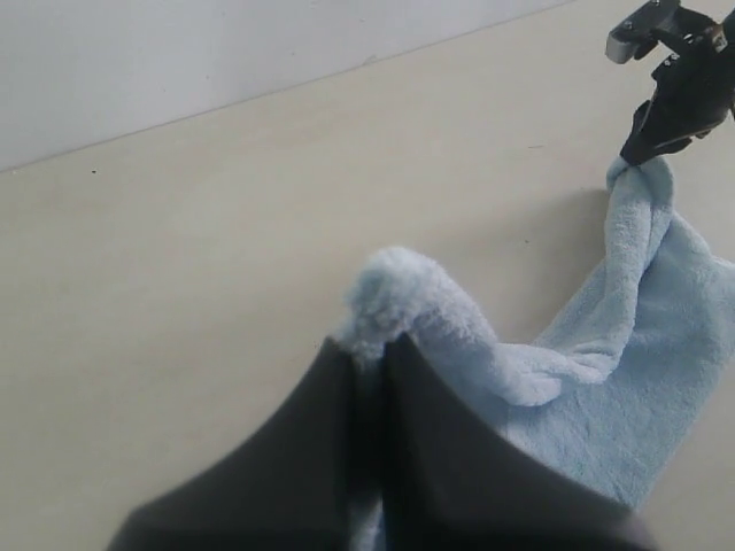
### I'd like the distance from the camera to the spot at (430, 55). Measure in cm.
It's 76.9 cm away.

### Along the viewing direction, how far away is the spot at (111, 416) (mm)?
Estimated at 495 mm.

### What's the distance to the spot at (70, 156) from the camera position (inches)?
That's 26.7 in.

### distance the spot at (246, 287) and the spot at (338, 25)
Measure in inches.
My estimate is 13.8 in.

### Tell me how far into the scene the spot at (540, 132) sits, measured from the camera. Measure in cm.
About 67.8 cm from the camera.

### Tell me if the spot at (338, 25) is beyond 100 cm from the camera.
no

